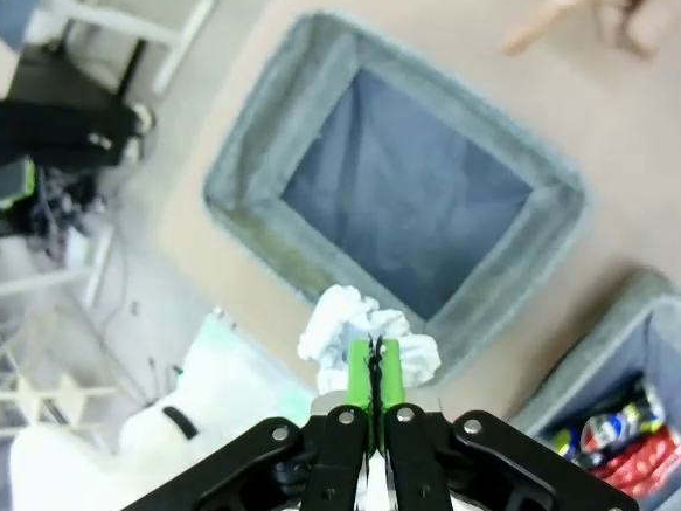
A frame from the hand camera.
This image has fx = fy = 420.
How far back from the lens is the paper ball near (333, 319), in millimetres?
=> 167 millimetres, roughly.
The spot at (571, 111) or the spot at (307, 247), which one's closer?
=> The spot at (571, 111), I think.
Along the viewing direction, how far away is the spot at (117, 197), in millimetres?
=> The spot at (117, 197) sits about 1810 millimetres away.
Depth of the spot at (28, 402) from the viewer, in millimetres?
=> About 1676 millimetres from the camera.
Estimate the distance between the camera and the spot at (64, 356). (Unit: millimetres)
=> 2174 millimetres.
